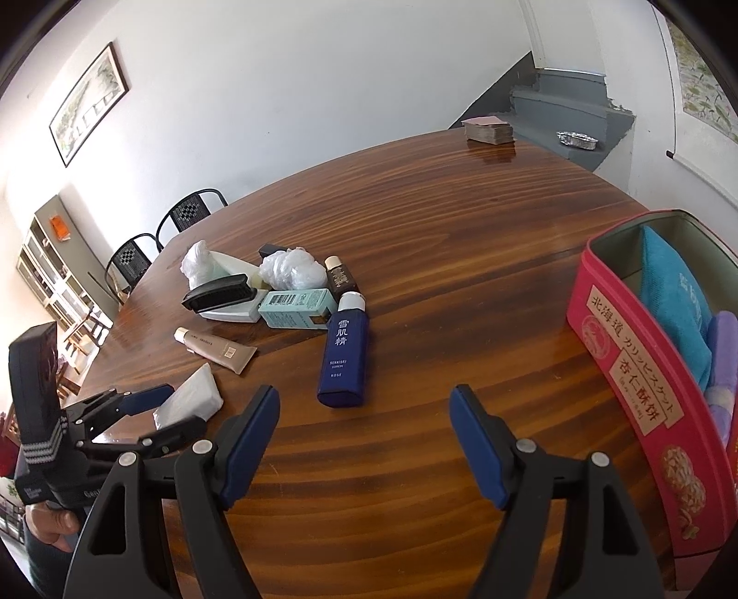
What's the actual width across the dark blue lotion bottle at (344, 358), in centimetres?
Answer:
I'd say 2.7cm.
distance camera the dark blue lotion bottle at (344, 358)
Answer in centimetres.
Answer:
17.8cm from the camera.
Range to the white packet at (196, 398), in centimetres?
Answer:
Looks like 20.0cm.
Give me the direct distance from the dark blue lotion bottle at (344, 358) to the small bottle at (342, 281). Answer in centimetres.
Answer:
Roughly 8.1cm.
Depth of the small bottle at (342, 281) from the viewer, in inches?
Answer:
About 9.3in from the camera.
